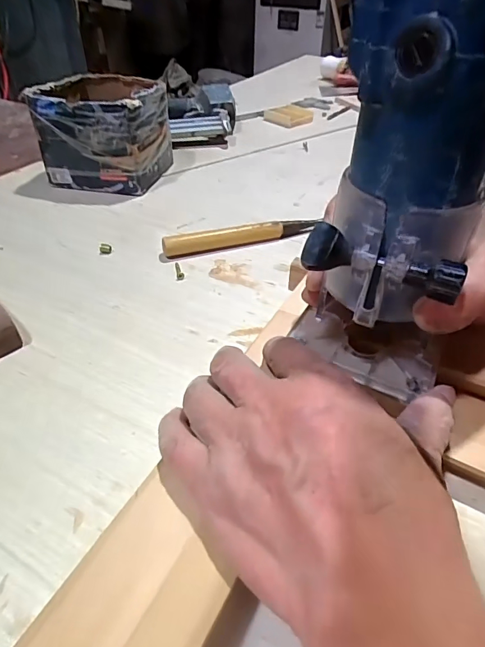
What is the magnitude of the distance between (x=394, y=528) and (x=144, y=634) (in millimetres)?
102

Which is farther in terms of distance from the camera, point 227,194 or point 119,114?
point 227,194

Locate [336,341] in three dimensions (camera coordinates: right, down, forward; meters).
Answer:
(0.059, 0.012, 0.268)

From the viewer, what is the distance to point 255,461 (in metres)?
0.17

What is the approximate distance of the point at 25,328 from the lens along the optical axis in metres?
0.35

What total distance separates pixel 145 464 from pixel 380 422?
0.15 m

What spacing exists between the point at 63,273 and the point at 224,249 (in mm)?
166

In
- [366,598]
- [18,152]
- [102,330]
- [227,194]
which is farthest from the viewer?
[18,152]

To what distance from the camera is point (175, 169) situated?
63.9cm

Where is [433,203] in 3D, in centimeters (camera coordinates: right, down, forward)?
(8.4, -5.3, 18.7)

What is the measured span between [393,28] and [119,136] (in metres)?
0.42

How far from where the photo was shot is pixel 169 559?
179 millimetres

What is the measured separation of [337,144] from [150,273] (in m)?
0.47

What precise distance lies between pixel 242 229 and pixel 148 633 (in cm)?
36.9

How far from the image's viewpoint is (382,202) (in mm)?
194

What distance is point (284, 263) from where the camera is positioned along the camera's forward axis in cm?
43.7

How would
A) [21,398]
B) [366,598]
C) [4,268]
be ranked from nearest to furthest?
[366,598] < [21,398] < [4,268]

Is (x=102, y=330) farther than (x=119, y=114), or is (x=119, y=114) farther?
(x=119, y=114)

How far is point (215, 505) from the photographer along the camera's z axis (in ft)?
0.58

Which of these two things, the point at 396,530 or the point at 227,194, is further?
the point at 227,194

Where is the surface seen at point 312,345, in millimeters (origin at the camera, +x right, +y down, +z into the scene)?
(44, 14, 264)

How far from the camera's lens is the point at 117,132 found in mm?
501

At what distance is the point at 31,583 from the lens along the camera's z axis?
0.21 metres
